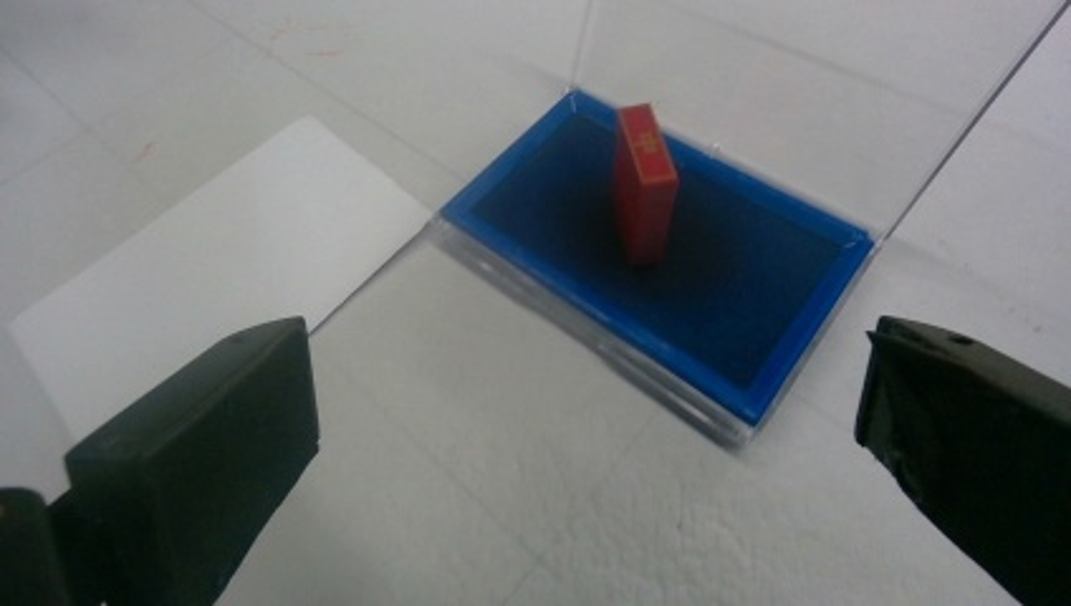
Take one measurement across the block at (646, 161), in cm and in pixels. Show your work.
Physical size ≈ 5.1 cm
Edges: (646, 104), (646, 263)
Size in the image = 263 - 104 = 159 px
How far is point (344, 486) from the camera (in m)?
0.177
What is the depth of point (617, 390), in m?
0.185
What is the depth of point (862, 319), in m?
0.190
